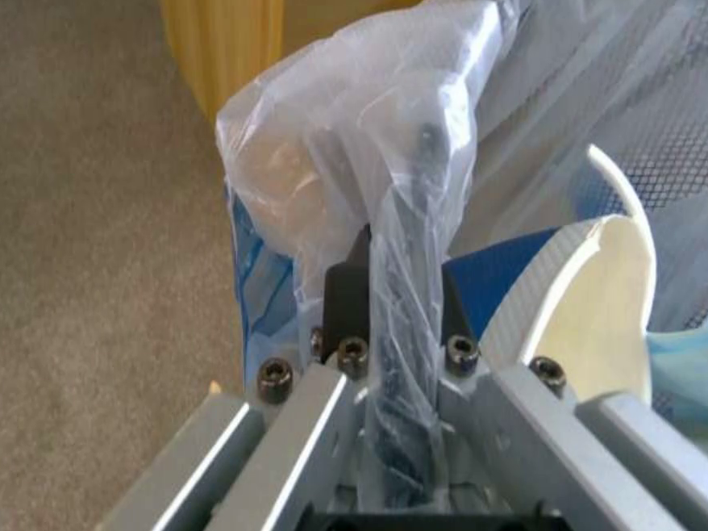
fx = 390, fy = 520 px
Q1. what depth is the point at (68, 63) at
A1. 68.0 cm.

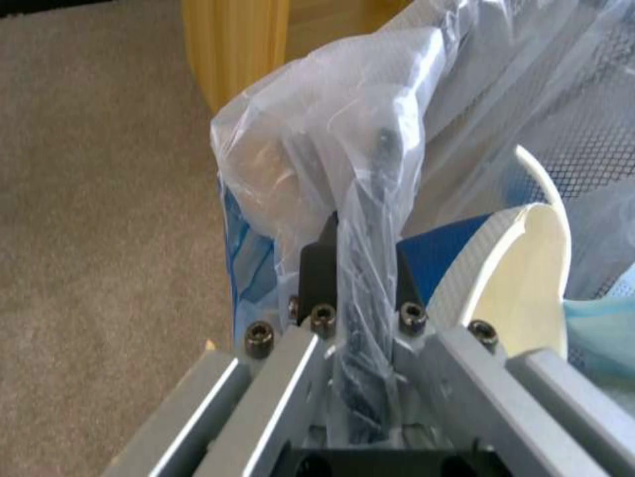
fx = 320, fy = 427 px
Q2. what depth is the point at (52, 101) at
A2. 65.6 cm.

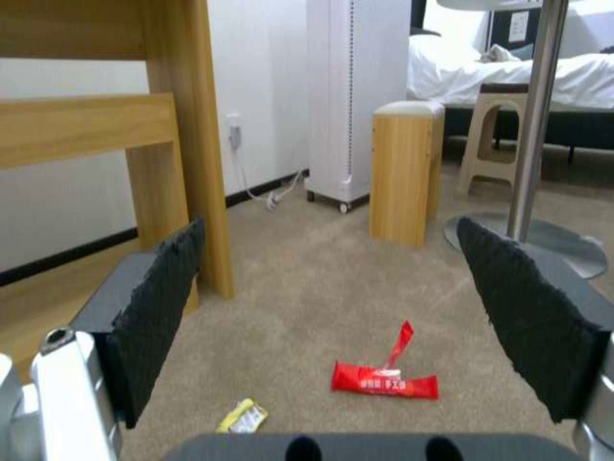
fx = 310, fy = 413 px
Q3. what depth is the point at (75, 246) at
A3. 129.5 cm.

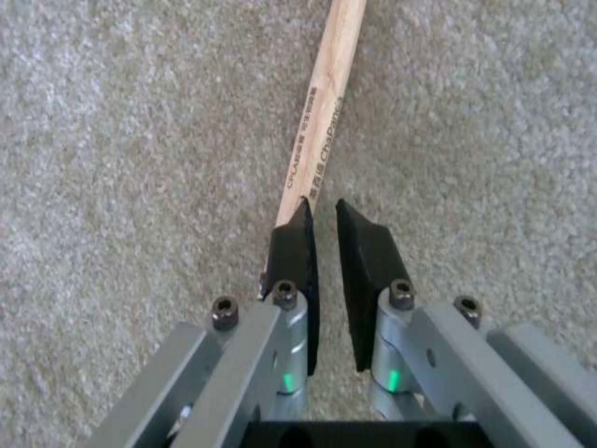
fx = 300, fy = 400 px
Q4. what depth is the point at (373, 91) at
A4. 13.7 cm.

